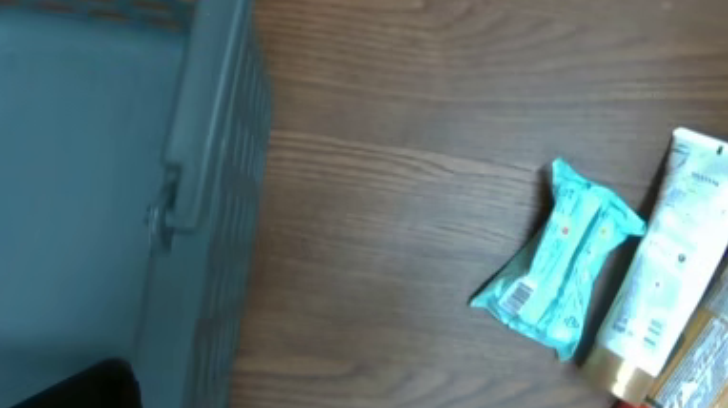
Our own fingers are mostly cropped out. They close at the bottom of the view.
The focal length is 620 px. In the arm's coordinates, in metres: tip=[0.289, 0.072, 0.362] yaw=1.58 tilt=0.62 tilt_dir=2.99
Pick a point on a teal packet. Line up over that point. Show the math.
Teal packet: at (536, 294)
Where the gripper would land: (396, 295)
Error right in the picture: about 0.098 m
Error up in the picture: about 0.002 m
Picture right, in the arm's axes = (cos(yaw), sin(yaw)) = (cos(1.58), sin(1.58)) = (-0.009, 1.000)
Picture up, in the arm's axes = (-sin(yaw), cos(yaw)) = (-1.000, -0.009)
Move = error right * picture right + error up * picture up = 0.098 * (-0.009, 1.000) + 0.002 * (-1.000, -0.009) = (-0.003, 0.098) m
Goal = tip + move = (0.289, 0.072) + (-0.003, 0.098) = (0.286, 0.170) m
Length of the move = sqrt((-0.003)^2 + 0.098^2) = 0.098 m
Lined up already (within 0.02 m)? 0.098 >= 0.02, so no
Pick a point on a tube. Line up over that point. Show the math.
Tube: at (713, 174)
Where the gripper would land: (396, 295)
Error right in the picture: about 0.235 m
Error up in the picture: about 0.091 m
Picture right, in the arm's axes = (cos(yaw), sin(yaw)) = (cos(1.58), sin(1.58)) = (-0.009, 1.000)
Picture up, in the arm's axes = (-sin(yaw), cos(yaw)) = (-1.000, -0.009)
Move = error right * picture right + error up * picture up = 0.235 * (-0.009, 1.000) + 0.091 * (-1.000, -0.009) = (-0.093, 0.234) m
Goal = tip + move = (0.289, 0.072) + (-0.093, 0.234) = (0.196, 0.306) m
Length of the move = sqrt((-0.093)^2 + 0.234^2) = 0.252 m
Lined up already (within 0.02 m)? 0.252 >= 0.02, so no
